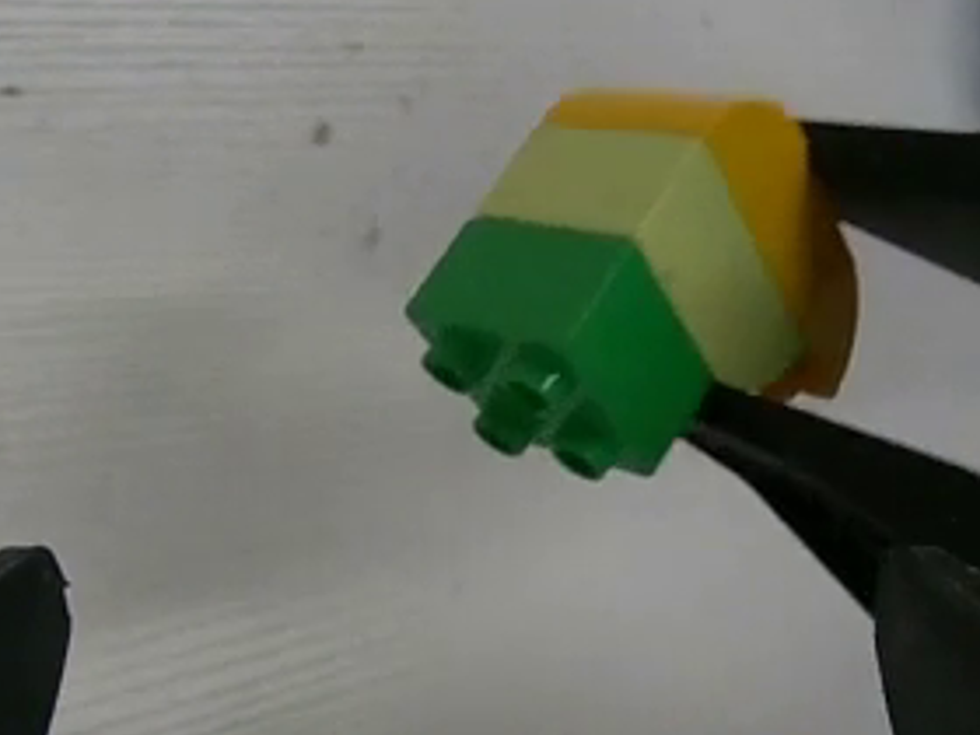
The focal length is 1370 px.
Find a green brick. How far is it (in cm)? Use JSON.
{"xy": [547, 323], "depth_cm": 18.7}
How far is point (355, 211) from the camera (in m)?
0.323
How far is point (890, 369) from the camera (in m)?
0.443
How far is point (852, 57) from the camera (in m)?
0.424
